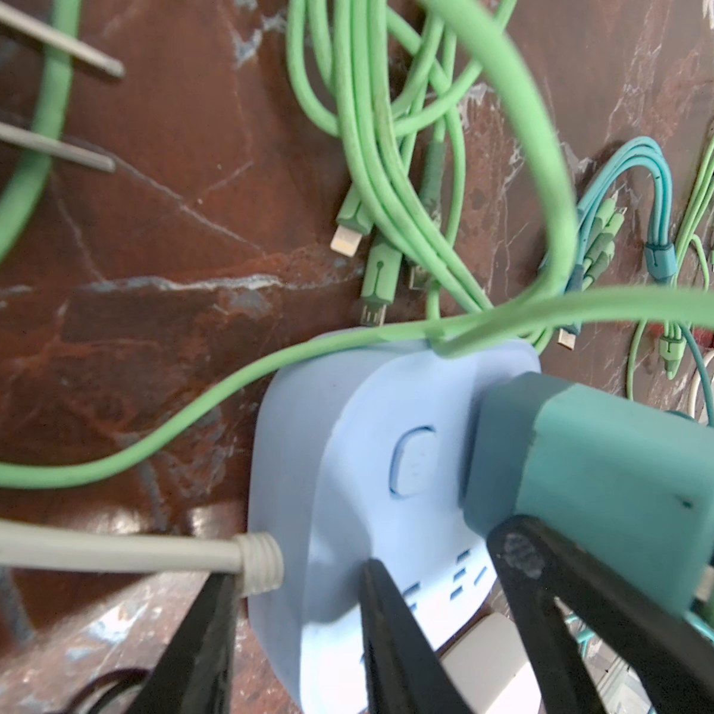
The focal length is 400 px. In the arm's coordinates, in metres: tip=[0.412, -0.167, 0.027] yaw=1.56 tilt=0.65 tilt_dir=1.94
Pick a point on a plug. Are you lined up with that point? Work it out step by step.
Plug: pixel (381, 273)
Going straight down, the gripper lands at: (294, 587)
Error right in the picture: about 0.037 m
Error up in the picture: about 0.066 m
Picture right, in the arm's axes = (cos(yaw), sin(yaw)) = (cos(1.56), sin(1.56)) = (0.011, 1.000)
Picture up, in the arm's axes = (-sin(yaw), cos(yaw)) = (-1.000, 0.011)
Move = error right * picture right + error up * picture up = 0.037 * (0.011, 1.000) + 0.066 * (-1.000, 0.011) = (-0.066, 0.038) m
New position = tip + move = (0.412, -0.167) + (-0.066, 0.038) = (0.346, -0.129) m
Length of the move = sqrt((-0.066)^2 + 0.038^2) = 0.076 m
Lined up (within 0.02 m)? 0.076 >= 0.02, so no
